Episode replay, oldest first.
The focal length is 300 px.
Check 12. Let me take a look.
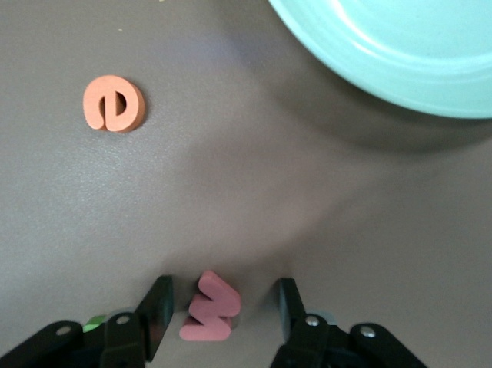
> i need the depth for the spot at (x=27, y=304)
0.154 m
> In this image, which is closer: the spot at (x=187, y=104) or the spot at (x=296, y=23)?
the spot at (x=296, y=23)
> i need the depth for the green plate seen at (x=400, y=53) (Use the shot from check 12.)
0.131 m
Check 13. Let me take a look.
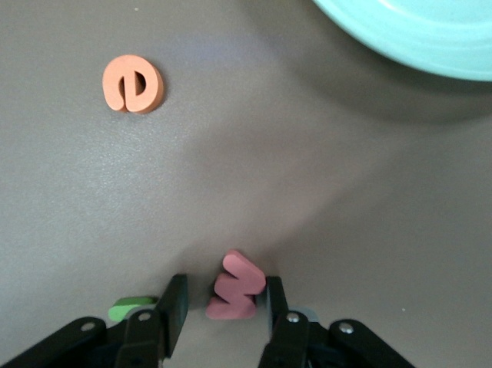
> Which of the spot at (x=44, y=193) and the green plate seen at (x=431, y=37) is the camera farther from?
the spot at (x=44, y=193)
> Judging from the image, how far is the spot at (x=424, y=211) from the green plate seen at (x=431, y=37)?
0.080 m
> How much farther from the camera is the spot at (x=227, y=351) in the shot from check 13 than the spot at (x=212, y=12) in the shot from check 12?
0.025 m
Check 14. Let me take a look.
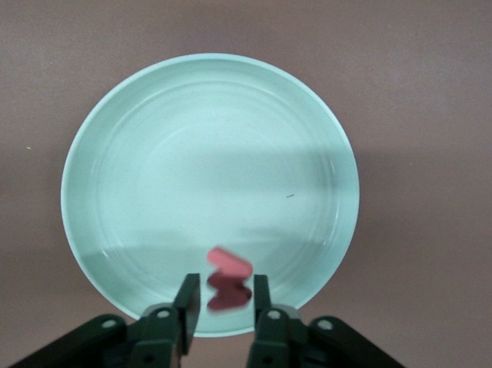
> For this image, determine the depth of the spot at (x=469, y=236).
0.261 m
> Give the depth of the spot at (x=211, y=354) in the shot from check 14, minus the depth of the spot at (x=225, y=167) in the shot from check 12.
0.111 m
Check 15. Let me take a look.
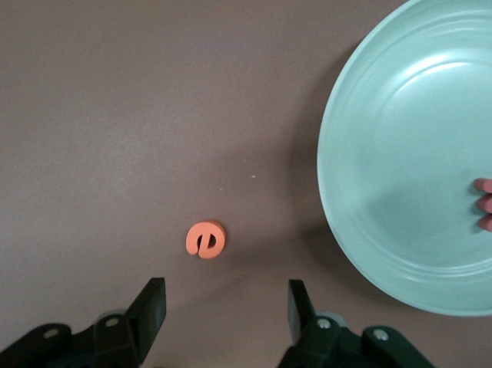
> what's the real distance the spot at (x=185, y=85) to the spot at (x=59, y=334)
0.150 m
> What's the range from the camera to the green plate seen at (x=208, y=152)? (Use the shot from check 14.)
0.212 m
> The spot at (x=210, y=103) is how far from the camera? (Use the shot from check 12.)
0.142 m
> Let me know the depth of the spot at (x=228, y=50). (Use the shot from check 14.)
0.203 m
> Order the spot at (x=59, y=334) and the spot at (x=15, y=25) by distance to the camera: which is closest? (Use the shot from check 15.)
the spot at (x=59, y=334)
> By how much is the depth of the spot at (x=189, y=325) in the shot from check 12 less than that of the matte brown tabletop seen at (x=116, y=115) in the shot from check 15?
0.046 m
